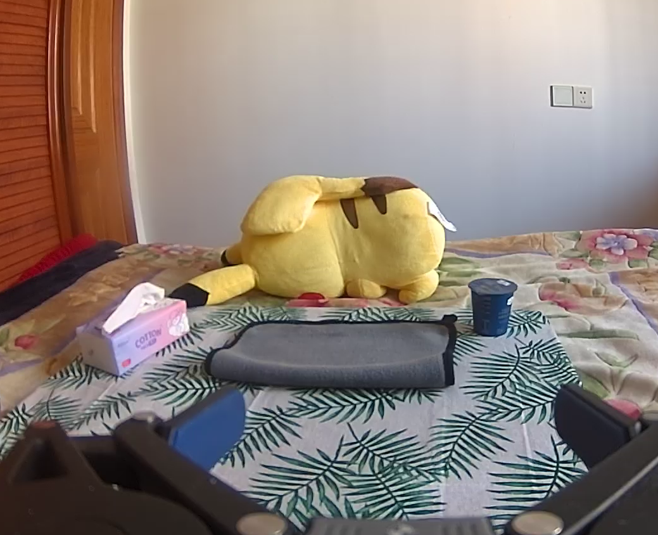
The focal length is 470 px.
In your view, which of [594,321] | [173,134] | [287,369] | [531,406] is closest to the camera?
[531,406]

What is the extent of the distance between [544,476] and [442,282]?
558 mm

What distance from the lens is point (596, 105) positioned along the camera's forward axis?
1.489 m

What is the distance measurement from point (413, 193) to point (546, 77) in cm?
110.9

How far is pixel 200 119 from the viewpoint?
6.175 feet

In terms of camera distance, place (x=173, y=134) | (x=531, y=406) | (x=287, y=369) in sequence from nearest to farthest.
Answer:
1. (x=531, y=406)
2. (x=287, y=369)
3. (x=173, y=134)

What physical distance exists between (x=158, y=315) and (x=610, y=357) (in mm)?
619

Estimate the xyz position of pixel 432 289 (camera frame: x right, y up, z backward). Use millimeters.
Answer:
(183, -38, -815)

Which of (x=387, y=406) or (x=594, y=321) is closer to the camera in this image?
(x=387, y=406)

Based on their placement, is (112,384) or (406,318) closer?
(112,384)

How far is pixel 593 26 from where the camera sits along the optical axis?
1.404 metres

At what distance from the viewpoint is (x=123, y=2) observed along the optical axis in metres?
1.753

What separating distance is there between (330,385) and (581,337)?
372mm

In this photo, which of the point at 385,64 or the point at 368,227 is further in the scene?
the point at 385,64

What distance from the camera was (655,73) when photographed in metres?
1.380

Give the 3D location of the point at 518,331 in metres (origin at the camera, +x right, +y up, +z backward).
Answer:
(0.258, -0.088, -0.600)

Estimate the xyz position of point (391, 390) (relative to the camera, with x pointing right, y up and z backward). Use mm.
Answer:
(65, -131, -487)

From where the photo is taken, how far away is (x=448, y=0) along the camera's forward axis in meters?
1.523

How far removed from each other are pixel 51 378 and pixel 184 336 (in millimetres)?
213

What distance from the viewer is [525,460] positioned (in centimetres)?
34.9

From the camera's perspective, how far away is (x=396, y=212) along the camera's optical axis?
2.621 ft

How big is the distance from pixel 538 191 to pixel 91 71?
74.18 inches

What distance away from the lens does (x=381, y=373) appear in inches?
19.42
